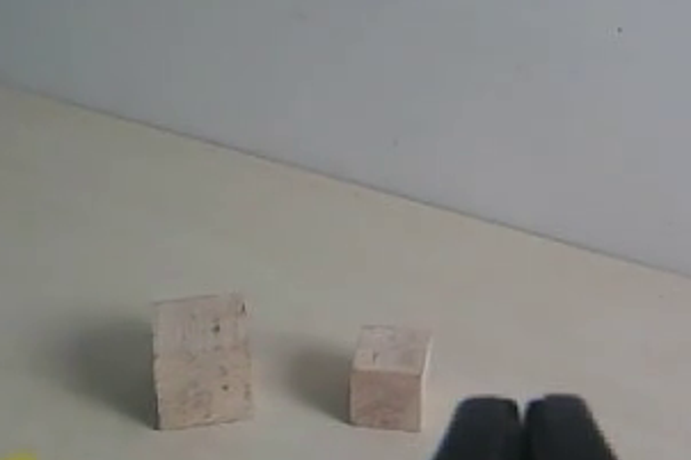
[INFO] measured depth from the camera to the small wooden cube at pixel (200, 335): 0.605 meters.
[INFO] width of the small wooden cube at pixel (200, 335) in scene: 0.048 meters.
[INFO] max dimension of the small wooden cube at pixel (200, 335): 0.068 meters.
